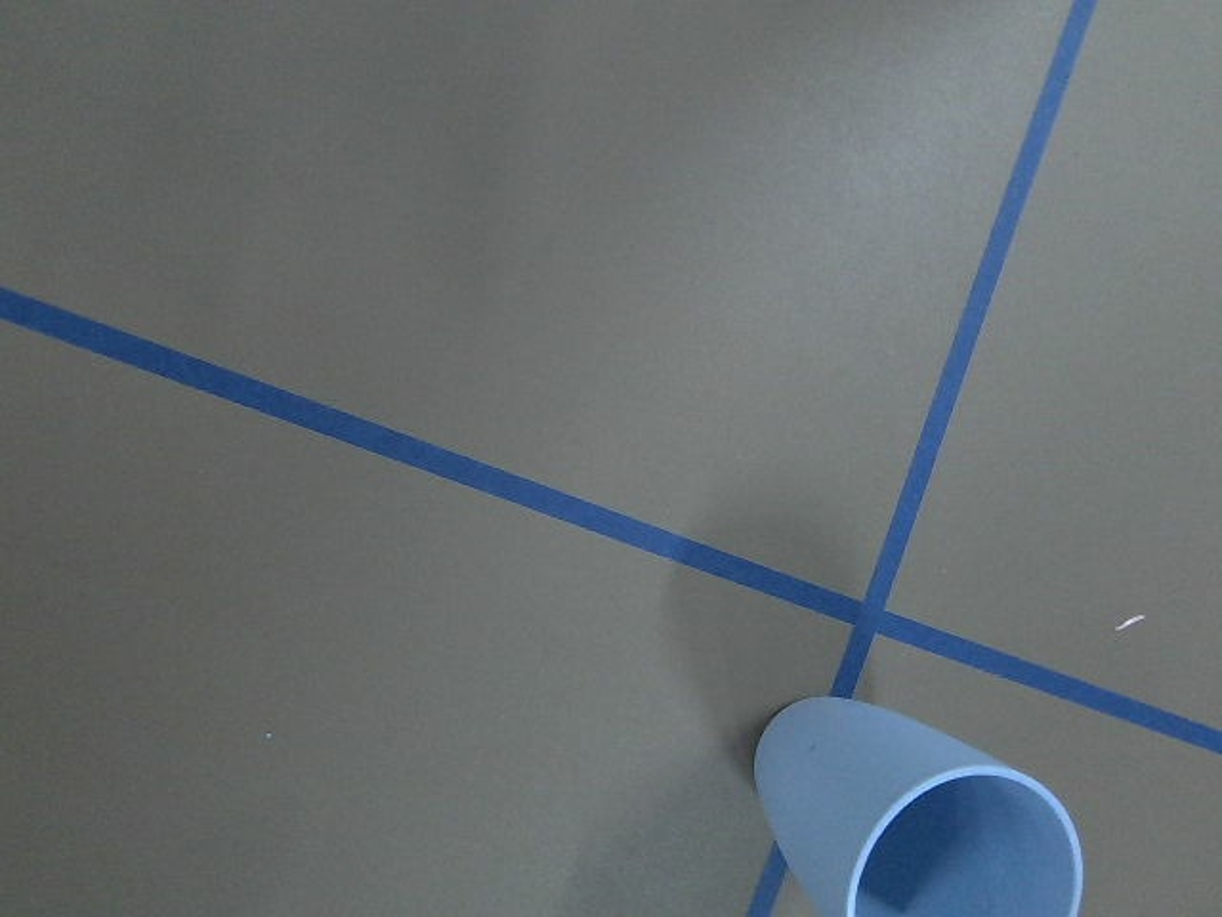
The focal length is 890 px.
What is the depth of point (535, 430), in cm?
33.4
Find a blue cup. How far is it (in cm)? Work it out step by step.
Pixel: (913, 851)
Edge pixels: (764, 807), (1062, 807)
Apparent size = 1062 - 764 = 298 px
Actual size ≈ 10.0 cm
Depth = focal length * actual size / apparent size = 890 * 10.0 / 298 = 29.9 cm
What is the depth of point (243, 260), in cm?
31.0
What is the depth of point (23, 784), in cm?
30.5
